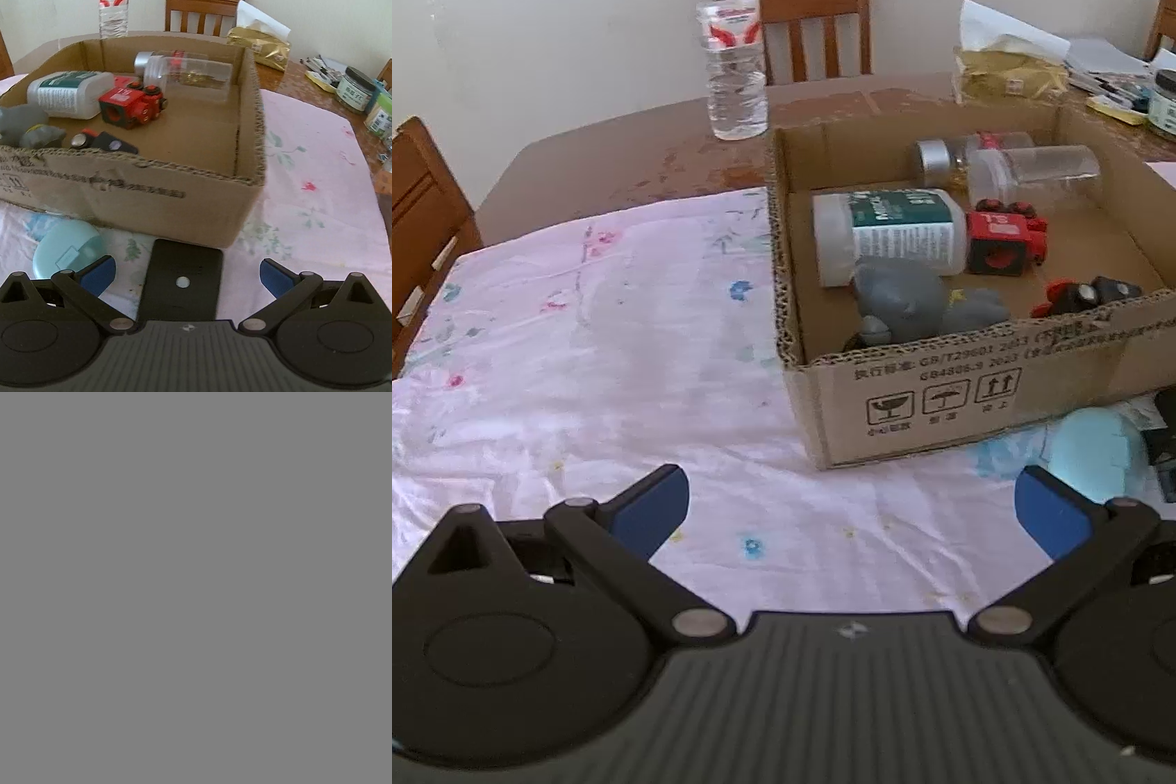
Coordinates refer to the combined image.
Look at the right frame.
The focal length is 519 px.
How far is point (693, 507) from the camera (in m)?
0.228
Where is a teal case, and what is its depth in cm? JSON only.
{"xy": [1090, 455], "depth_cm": 21.9}
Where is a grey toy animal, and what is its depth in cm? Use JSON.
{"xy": [912, 302], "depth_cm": 21.6}
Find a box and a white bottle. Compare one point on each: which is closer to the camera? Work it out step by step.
Box: pixel (996, 382), depth ≈ 21.4 cm
White bottle: pixel (892, 232), depth ≈ 26.8 cm
Depths: 21.4 < 26.8
Closer to the camera: box
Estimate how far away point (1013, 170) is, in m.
0.322
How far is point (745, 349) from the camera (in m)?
0.296
